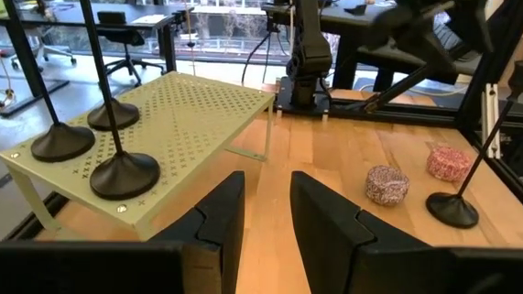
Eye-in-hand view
**Question:** how far is the stand at <125, 175> in front of gripper along the direction its pointing
A. 16.1 cm B. 9.5 cm C. 27.4 cm D. 5.6 cm
**Answer:** A.

**Question:** Need the left-right offset of the stand at <125, 175> wrt the fingertips.
A. 12.3 cm to the right B. 12.3 cm to the left
**Answer:** B.

